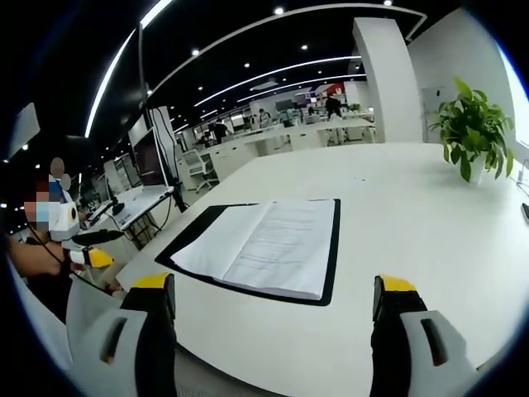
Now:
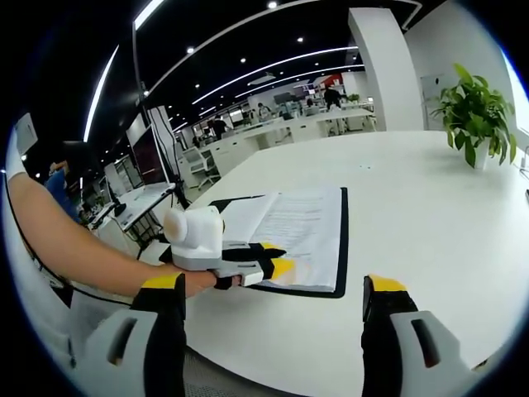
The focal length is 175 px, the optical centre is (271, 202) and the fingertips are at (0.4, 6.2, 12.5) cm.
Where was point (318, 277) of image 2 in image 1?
[306, 285]
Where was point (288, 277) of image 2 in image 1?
[277, 283]
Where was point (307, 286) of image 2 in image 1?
[296, 292]
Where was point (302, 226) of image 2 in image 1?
[293, 235]
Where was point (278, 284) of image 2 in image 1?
[269, 289]
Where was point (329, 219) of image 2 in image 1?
[320, 230]
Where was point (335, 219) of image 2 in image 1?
[326, 230]
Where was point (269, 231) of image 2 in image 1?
[262, 239]
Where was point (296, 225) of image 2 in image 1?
[288, 233]
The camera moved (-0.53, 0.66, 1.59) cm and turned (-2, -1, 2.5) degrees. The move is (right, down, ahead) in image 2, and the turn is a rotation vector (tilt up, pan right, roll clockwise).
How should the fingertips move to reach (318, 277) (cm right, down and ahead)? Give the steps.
In image 1: (306, 285)
Lens distortion: small
With the camera's turn undone = (306, 285) rotated by (2, 1, -2.5) degrees = (312, 276)
Disparity in x = 312 - 318 = -6 px, too small to triangulate
Estimated depth ~ 23.3 cm
Right of the camera ~ 6.9 cm
Down from the camera ~ 11.1 cm
From the fingertips = (right, down, depth) - fingertips = (6.9, 11.1, 23.3) - (0.4, 6.2, 12.5) = (6.5, 4.9, 10.8) cm
Would closing now pinch that exact spot? no
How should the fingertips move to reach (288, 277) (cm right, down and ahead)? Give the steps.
In image 1: (277, 283)
Lens distortion: small
With the camera's turn undone = (277, 283) rotated by (2, 1, -2.5) degrees = (283, 275)
Disparity in x = 283 - 288 = -5 px, too small to triangulate
Estimated depth ~ 25.2 cm
Right of the camera ~ 2.6 cm
Down from the camera ~ 11.6 cm
From the fingertips = (right, down, depth) - fingertips = (2.6, 11.6, 25.2) - (0.4, 6.2, 12.5) = (2.2, 5.4, 12.7) cm
Would closing now pinch that exact spot? no
